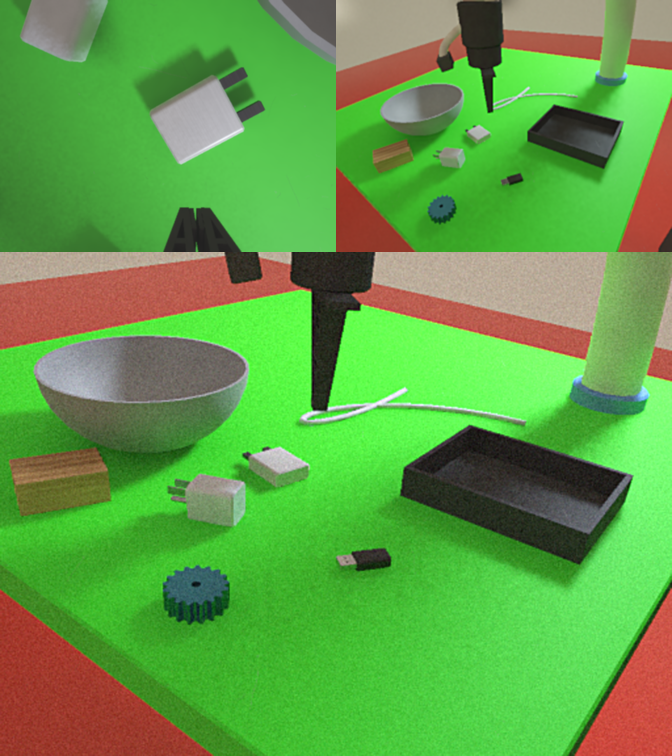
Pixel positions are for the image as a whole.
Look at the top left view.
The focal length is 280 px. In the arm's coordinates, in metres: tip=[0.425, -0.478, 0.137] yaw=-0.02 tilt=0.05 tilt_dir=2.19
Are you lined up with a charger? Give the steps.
Charger: pixel (63, 26)
Going straight down, the gripper lands at: (189, 167)
Error right in the image ≈ -0.065 m
Error up in the image ≈ 0.083 m
Image right, in the arm's axes = (cos(yaw), sin(yaw)) = (cos(-0.02), sin(-0.02)) = (1.000, -0.020)
Image up, in the arm's axes = (-sin(yaw), cos(yaw)) = (0.020, 1.000)
Move = error right * image right + error up * image up = -0.065 * (1.000, -0.020) + 0.083 * (0.020, 1.000) = (-0.063, 0.084) m
New position = tip + move = (0.425, -0.478) + (-0.063, 0.084) = (0.362, -0.394) m
Distance to move = sqrt((-0.063)^2 + 0.084^2) = 0.105 m
Lined up (within 0.02 m)? 0.105 >= 0.02, so no
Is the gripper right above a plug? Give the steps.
Plug: pixel (201, 117)
Going straight down, the gripper lands at: (189, 167)
Error right in the image ≈ 0.005 m
Error up in the image ≈ 0.036 m
Image right, in the arm's axes = (cos(yaw), sin(yaw)) = (cos(-0.02), sin(-0.02)) = (1.000, -0.020)
Image up, in the arm's axes = (-sin(yaw), cos(yaw)) = (0.020, 1.000)
Move = error right * image right + error up * image up = 0.005 * (1.000, -0.020) + 0.036 * (0.020, 1.000) = (0.006, 0.036) m
New position = tip + move = (0.425, -0.478) + (0.006, 0.036) = (0.431, -0.442) m
Distance to move = sqrt(0.006^2 + 0.036^2) = 0.036 m
Lined up (within 0.02 m)? 0.036 >= 0.02, so no
